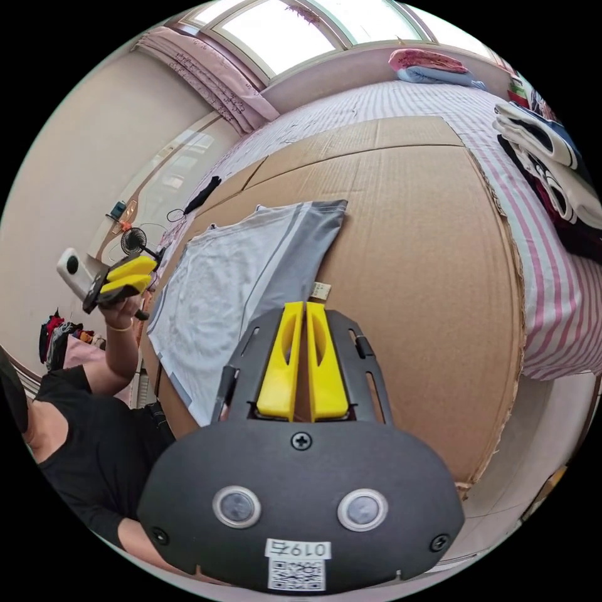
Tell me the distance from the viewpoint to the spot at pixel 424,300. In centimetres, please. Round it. 15 centimetres, roughly.
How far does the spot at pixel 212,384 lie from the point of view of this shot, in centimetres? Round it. Maybe 25 centimetres.
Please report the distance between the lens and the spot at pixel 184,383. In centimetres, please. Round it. 31 centimetres.
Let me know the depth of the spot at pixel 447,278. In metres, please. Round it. It's 0.14 metres away.
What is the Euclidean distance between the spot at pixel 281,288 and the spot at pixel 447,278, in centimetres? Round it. Around 21 centimetres.
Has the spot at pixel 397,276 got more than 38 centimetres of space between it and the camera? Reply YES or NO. NO
